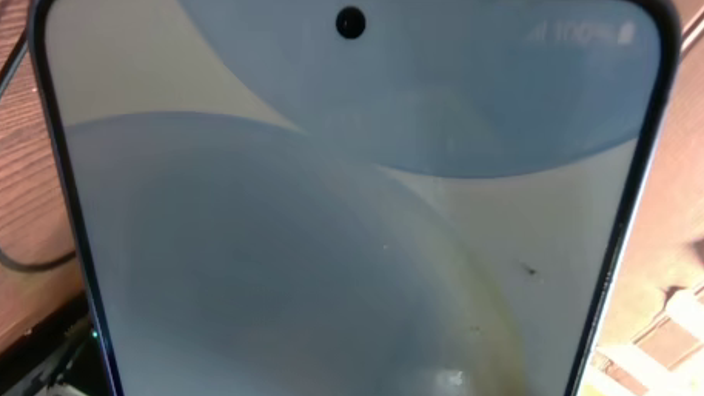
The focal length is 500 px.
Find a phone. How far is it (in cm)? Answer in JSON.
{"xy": [355, 159], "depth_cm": 6.4}
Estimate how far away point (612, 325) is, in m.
0.924
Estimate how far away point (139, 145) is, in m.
0.064
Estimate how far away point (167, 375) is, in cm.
7.9
